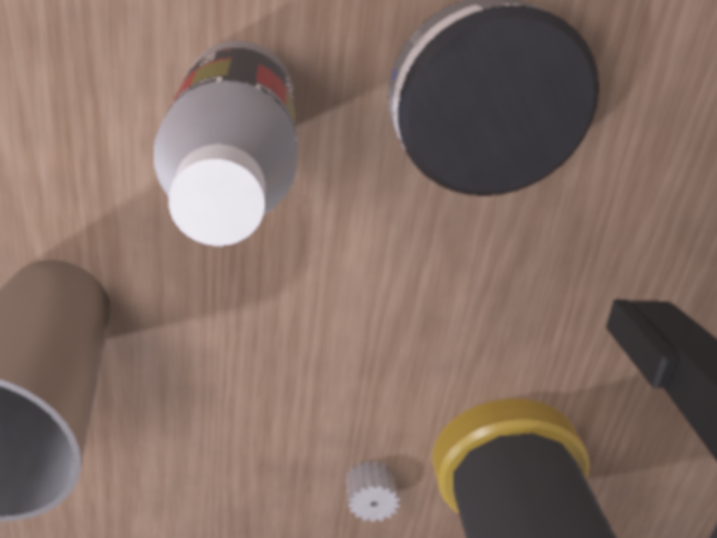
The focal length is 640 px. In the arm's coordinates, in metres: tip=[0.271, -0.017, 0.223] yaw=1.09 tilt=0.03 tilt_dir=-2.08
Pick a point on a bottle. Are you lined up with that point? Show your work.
Bottle: pixel (228, 142)
Going straight down, the gripper lands at: (285, 41)
Offset right in the image ≈ -0.020 m
Offset up in the image ≈ -0.012 m
Image right, in the arm's axes = (cos(yaw), sin(yaw)) = (cos(1.09), sin(1.09)) = (0.462, 0.887)
Image up, in the arm's axes = (-sin(yaw), cos(yaw)) = (-0.887, 0.462)
Move = offset right · image right + offset up · image up = -0.020 · (0.462, 0.887) + (-0.012) · (-0.887, 0.462) = (0.001, -0.023) m
Target = tip + move = (0.271, -0.017) + (0.001, -0.023) = (0.272, -0.040) m
Length of the move = √(0.001² + (-0.023)²) = 0.023 m
Lined up (within 0.02 m)? 0.023 ≥ 0.02, so no
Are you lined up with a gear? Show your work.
Gear: pixel (373, 491)
Going straight down, the gripper lands at: (285, 41)
Offset right in the image ≈ 0.060 m
Offset up in the image ≈ -0.270 m
Image right, in the arm's axes = (cos(yaw), sin(yaw)) = (cos(1.09), sin(1.09)) = (0.462, 0.887)
Image up, in the arm's axes = (-sin(yaw), cos(yaw)) = (-0.887, 0.462)
Move = offset right · image right + offset up · image up = 0.060 · (0.462, 0.887) + (-0.270) · (-0.887, 0.462) = (0.267, -0.072) m
Target = tip + move = (0.271, -0.017) + (0.267, -0.072) = (0.538, -0.089) m
Length of the move = √(0.267² + (-0.072)²) = 0.277 m
Lined up (within 0.02 m)? 0.277 ≥ 0.02, so no
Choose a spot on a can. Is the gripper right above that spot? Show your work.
Can: pixel (492, 94)
Going straight down, the gripper lands at: (285, 41)
Offset right in the image ≈ 0.086 m
Offset up in the image ≈ -0.014 m
Image right, in the arm's axes = (cos(yaw), sin(yaw)) = (cos(1.09), sin(1.09)) = (0.462, 0.887)
Image up, in the arm's axes = (-sin(yaw), cos(yaw)) = (-0.887, 0.462)
Move = offset right · image right + offset up · image up = 0.086 · (0.462, 0.887) + (-0.014) · (-0.887, 0.462) = (0.052, 0.070) m
Target = tip + move = (0.271, -0.017) + (0.052, 0.070) = (0.323, 0.053) m
Length of the move = √(0.052² + 0.070²) = 0.087 m
Lined up (within 0.02 m)? 0.087 ≥ 0.02, so no
